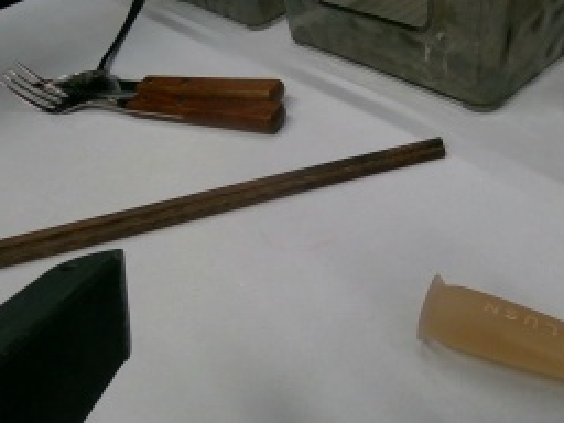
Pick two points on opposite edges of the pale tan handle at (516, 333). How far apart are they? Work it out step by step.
Actual size ≈ 1.6 cm
Endpoints: (507, 363), (524, 308)
Apparent size = √((524 − 507)² + (363 − 308)²) = 58 px
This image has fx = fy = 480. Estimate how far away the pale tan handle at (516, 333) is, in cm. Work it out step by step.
Depth = focal length × actual size / apparent size = 480 × 1.6 / 58 = 13.2 cm
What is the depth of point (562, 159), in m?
0.191
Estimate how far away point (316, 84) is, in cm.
26.6
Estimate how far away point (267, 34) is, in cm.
32.4
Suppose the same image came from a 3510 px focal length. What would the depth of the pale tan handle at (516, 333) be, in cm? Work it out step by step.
Depth = focal length × actual size / apparent size = 3510 × 1.6 / 58 = 96.8 cm
